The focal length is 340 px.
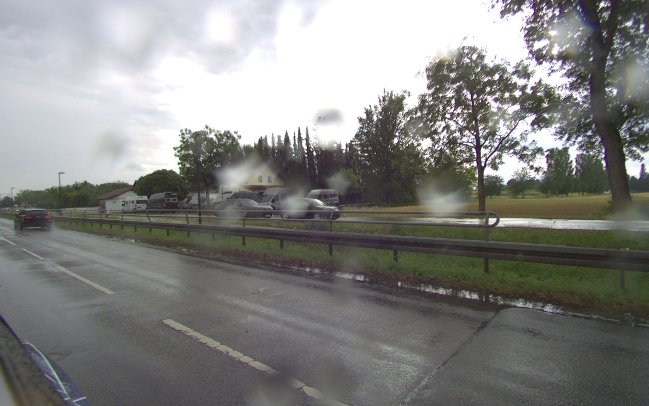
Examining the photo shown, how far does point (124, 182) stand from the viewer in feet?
249

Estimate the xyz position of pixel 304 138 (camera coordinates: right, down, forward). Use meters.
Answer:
(-2.94, -12.21, 66.50)

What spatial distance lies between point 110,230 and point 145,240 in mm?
7165

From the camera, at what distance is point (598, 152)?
62.8ft

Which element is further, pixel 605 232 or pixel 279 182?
pixel 279 182

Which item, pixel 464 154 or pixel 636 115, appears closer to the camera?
pixel 636 115

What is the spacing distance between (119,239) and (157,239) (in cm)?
333

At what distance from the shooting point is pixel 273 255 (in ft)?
31.1

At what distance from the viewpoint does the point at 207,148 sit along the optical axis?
37.8m

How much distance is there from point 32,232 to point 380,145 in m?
29.1

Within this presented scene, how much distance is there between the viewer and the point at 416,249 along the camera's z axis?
7.14 m

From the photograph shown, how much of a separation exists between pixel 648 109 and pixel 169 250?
2230 centimetres

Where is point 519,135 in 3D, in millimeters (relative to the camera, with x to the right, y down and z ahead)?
(12987, -4147, 21858)

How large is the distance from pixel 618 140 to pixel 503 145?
17.8 ft

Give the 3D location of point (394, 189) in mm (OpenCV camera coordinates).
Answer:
(8515, -1287, 38016)

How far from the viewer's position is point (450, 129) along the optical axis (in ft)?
80.7

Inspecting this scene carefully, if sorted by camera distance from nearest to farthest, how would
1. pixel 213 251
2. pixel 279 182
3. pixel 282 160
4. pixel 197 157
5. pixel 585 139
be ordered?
1. pixel 213 251
2. pixel 585 139
3. pixel 197 157
4. pixel 279 182
5. pixel 282 160

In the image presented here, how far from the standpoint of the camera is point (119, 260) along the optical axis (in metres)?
9.58

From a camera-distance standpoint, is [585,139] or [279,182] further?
[279,182]

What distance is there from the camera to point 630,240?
10068mm

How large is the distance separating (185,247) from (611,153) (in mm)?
21976

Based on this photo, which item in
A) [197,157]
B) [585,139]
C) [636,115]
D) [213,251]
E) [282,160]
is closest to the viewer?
[213,251]

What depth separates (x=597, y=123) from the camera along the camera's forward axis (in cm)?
1852
